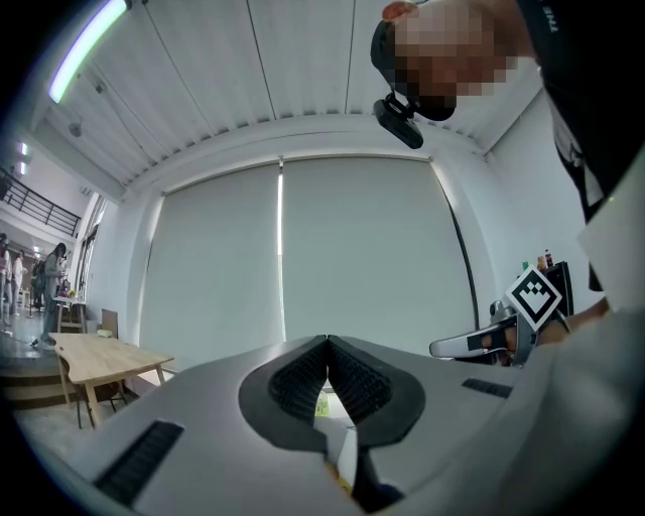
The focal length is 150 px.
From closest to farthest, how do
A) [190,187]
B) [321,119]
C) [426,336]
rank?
[426,336] → [321,119] → [190,187]

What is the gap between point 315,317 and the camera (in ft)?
3.460

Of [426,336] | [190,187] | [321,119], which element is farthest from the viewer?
[190,187]

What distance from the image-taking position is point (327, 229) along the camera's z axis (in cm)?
122.2

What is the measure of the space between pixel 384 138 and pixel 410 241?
1129mm

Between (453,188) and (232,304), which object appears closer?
(232,304)

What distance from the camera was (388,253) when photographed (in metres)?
1.169

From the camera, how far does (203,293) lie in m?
1.116

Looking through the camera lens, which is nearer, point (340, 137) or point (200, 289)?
point (200, 289)

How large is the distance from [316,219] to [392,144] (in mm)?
1209

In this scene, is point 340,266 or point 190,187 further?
point 190,187

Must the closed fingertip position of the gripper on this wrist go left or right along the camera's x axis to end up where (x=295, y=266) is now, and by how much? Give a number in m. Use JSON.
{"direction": "left", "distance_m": 0.222}

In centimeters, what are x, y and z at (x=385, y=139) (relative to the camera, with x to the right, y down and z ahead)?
(65.0, -126.2, 130.4)

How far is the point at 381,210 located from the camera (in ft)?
4.154

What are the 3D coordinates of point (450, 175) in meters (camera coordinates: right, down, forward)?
(1.354, -0.886, 1.226)

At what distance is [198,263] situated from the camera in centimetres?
118.3

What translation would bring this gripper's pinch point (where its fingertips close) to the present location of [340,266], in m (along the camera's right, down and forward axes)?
(0.115, 0.006, 1.036)

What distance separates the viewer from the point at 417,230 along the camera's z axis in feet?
4.008

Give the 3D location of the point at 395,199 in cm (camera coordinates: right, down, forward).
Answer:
(67.1, -56.1, 129.9)

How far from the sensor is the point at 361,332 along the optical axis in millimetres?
1028

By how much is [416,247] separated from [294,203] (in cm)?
112.5

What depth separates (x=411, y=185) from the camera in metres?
1.344

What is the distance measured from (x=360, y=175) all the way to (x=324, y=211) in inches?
21.60

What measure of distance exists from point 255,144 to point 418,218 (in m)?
1.771

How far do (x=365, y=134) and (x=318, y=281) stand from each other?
1524 millimetres

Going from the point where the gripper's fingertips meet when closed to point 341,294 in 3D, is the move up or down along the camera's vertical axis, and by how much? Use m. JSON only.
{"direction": "down", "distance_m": 0.211}

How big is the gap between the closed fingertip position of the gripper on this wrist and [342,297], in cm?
101.5
